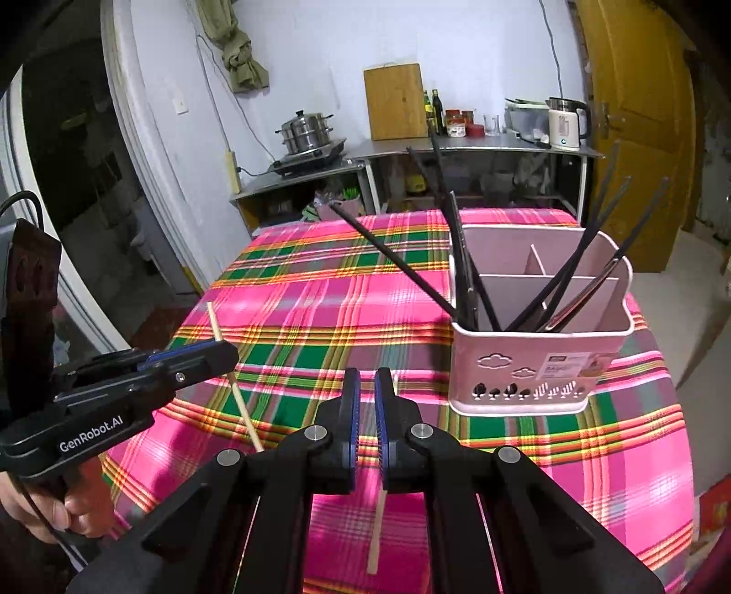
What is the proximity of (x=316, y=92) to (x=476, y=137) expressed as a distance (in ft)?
3.07

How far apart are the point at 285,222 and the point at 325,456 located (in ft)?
4.97

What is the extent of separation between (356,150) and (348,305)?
117.4cm

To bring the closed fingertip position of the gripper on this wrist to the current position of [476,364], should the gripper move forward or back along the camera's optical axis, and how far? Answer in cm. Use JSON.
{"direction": "forward", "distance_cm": 6.3}

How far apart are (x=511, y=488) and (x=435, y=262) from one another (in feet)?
1.29

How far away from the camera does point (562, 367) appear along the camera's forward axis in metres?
0.17

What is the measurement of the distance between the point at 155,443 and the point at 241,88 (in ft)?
5.92

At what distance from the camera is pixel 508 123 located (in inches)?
44.87

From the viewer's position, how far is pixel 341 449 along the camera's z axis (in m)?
0.07

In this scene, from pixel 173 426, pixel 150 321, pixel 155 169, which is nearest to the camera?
pixel 173 426

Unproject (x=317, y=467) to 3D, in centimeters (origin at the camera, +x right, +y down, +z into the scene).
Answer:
(-1.3, 4.3, 6.7)

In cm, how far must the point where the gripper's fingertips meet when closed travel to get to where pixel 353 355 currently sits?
19.6

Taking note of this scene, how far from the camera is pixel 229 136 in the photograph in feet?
3.91

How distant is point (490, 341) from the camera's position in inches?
6.73

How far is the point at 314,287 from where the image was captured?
441mm

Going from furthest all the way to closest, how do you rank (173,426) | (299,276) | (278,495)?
(299,276), (173,426), (278,495)

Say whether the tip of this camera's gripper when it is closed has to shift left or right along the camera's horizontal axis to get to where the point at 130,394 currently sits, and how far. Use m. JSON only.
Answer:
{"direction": "left", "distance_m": 0.092}

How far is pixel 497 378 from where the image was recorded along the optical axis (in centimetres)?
19.7

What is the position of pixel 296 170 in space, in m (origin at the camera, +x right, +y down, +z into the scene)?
(-0.327, -0.659, 1.213)

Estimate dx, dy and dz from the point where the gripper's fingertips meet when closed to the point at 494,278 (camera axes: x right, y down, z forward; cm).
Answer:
(9.5, -5.7, 6.3)

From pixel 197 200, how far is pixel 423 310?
1.26 m

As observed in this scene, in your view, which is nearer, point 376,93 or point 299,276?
point 299,276

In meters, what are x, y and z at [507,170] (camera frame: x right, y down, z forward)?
(0.783, -0.749, 1.263)

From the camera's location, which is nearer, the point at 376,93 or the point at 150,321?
the point at 376,93

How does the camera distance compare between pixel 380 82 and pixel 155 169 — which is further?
pixel 380 82

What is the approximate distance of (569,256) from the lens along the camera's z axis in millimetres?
199

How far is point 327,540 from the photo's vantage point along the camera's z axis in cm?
17.3
